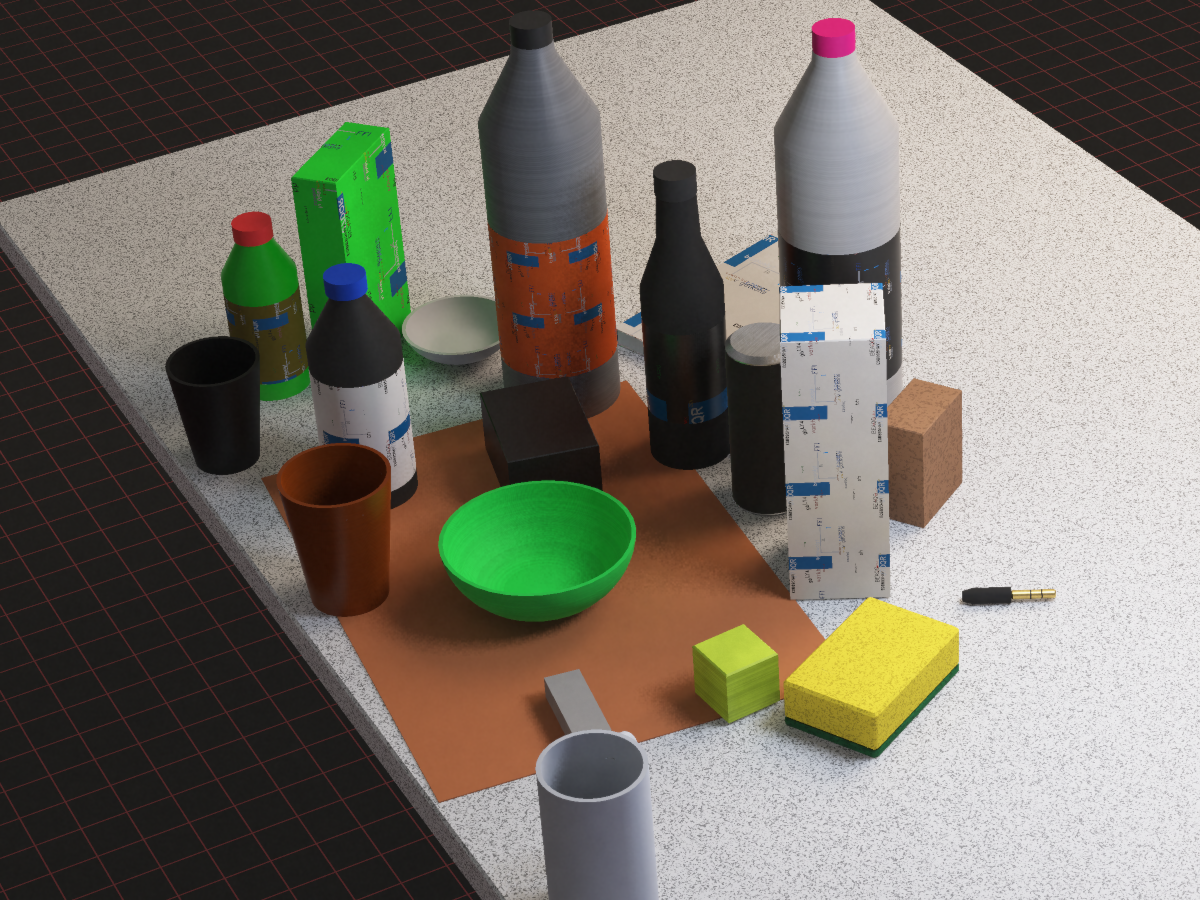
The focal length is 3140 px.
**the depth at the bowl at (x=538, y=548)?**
The bowl at (x=538, y=548) appears at a camera distance of 220 centimetres.

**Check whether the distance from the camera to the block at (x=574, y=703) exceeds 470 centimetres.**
no

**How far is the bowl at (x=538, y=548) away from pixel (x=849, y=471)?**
The segment joining the bowl at (x=538, y=548) and pixel (x=849, y=471) has a length of 25 centimetres.

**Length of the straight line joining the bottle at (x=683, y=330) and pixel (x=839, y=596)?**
The 3D distance between the bottle at (x=683, y=330) and pixel (x=839, y=596) comes to 22 centimetres.

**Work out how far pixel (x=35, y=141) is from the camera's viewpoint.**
Pixel (x=35, y=141) lies at roughly 423 centimetres from the camera.

